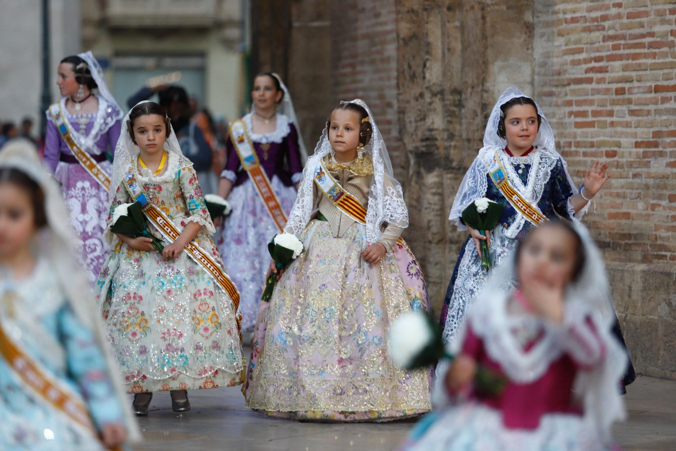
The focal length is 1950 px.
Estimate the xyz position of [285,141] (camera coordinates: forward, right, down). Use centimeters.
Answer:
(1645, -44, -70)

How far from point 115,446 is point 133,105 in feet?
38.2

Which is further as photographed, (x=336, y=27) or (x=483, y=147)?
(x=336, y=27)

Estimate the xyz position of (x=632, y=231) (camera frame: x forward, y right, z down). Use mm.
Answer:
(14503, 2189, 45)

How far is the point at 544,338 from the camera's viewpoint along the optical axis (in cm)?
612

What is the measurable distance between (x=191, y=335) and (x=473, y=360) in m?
5.33

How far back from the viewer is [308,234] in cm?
1172

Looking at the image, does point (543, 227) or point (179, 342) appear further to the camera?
point (179, 342)

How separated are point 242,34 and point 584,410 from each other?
54.0 meters

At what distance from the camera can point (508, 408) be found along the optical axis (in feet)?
20.0

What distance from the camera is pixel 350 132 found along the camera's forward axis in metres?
11.7

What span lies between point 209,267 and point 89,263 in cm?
321

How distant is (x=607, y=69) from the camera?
1490cm

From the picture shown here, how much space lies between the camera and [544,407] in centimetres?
606

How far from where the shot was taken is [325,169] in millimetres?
11799

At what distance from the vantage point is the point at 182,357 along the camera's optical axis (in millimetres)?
11252

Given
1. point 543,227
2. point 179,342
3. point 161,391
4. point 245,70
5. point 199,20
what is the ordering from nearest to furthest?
point 543,227, point 179,342, point 161,391, point 245,70, point 199,20

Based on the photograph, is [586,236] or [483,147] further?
[483,147]

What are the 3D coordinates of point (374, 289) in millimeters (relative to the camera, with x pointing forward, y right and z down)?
(11322, 213, 368)

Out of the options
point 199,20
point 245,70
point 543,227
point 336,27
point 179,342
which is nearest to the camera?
point 543,227

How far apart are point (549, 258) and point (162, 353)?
549cm

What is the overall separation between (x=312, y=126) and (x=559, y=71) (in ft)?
19.1

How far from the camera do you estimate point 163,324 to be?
444 inches
